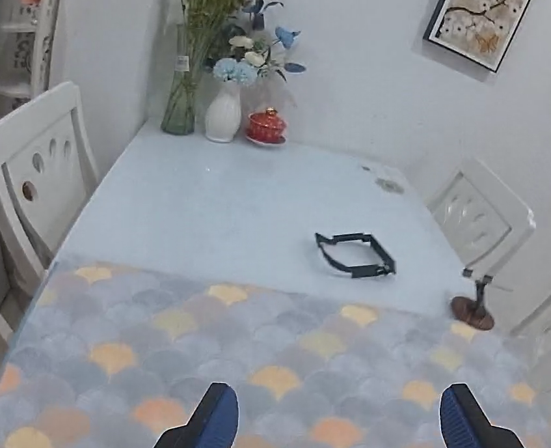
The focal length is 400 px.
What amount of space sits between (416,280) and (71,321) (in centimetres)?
59.0

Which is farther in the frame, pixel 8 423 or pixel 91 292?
pixel 91 292

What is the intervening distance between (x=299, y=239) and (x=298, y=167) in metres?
0.344

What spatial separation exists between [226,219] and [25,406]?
0.484m

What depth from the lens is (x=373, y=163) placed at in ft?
3.996

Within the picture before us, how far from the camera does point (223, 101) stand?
0.997m

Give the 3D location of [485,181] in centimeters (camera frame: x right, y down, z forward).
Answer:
(54.9, -12.9, 94.8)

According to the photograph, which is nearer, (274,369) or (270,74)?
(274,369)

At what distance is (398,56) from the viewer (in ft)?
3.444

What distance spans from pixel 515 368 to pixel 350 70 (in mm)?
887

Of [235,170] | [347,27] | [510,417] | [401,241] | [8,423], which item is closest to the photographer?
[8,423]

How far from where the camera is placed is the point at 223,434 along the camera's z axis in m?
0.099

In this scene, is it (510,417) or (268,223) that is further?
(268,223)

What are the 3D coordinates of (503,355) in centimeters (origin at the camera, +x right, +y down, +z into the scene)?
(37.9, 21.3, 55.6)

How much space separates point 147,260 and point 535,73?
1267 millimetres

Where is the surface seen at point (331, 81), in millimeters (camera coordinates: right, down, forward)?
(148, -416, 1091)

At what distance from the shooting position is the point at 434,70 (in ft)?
3.512

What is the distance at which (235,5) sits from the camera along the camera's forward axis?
911mm

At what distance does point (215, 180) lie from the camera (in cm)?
85.4

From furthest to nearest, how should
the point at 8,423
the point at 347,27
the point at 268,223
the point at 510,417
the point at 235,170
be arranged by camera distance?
the point at 347,27 > the point at 235,170 > the point at 268,223 > the point at 510,417 > the point at 8,423

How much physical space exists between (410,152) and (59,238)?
1.029 meters

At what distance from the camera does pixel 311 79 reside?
3.560 ft

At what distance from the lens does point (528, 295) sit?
159.3 centimetres
